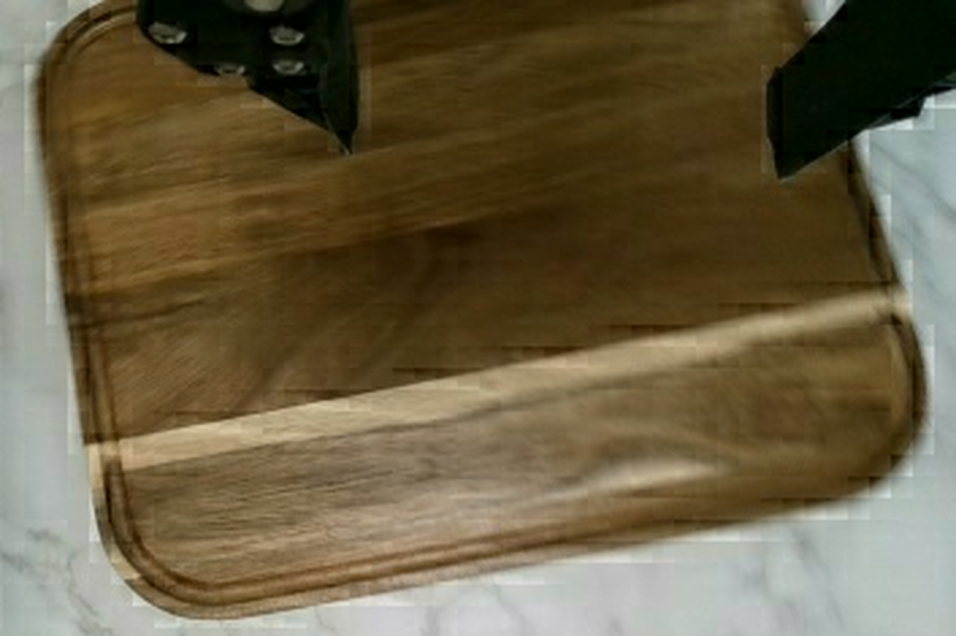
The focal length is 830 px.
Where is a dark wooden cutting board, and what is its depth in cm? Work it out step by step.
Pixel: (486, 326)
Endpoints: (66, 309), (908, 309)
Size in the image = 908 - 66 = 842 px
Actual size ≈ 39.7 cm
Depth = focal length · actual size / size in the image = 830 · 39.7 / 842 = 39.1 cm
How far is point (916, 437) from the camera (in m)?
0.390
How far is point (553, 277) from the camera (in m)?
0.395
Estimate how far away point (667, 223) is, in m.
0.399
